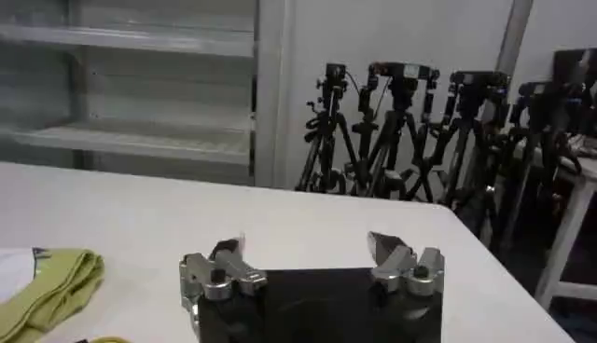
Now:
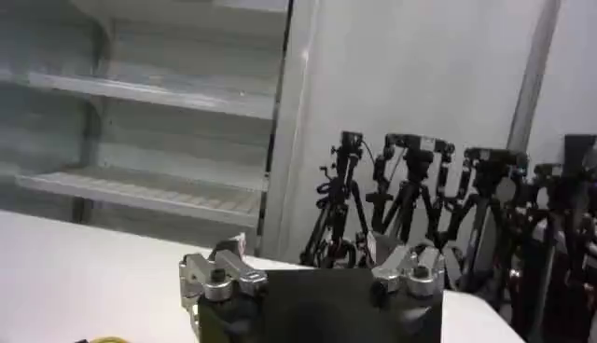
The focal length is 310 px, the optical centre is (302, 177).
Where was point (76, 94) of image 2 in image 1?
[53, 45]
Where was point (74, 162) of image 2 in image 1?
[65, 116]
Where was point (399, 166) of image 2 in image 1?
[384, 95]
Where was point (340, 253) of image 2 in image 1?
[330, 183]
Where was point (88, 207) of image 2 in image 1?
[88, 157]
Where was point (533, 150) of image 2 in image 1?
[520, 68]
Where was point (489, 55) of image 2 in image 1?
out of view
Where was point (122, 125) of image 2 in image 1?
[106, 75]
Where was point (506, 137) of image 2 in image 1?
[496, 56]
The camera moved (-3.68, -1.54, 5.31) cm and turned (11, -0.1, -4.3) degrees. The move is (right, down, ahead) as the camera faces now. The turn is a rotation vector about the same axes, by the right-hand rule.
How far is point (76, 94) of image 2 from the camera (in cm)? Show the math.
In image 1: (53, 45)
Lens distortion: small
Corrected for the turn = (53, 45) rotated by (-11, 0.1, 4.3) degrees = (78, 94)
Shift in x = 78 - 76 = 2 px, too small to triangulate
Depth by eye ≈ 132.3 cm
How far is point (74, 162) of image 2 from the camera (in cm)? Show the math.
In image 1: (65, 116)
Lens distortion: small
Corrected for the turn = (65, 116) rotated by (-11, 0.1, 4.3) degrees = (74, 159)
Shift in y = 159 - 162 = -3 px, too small to triangulate
Depth by eye ≈ 137.4 cm
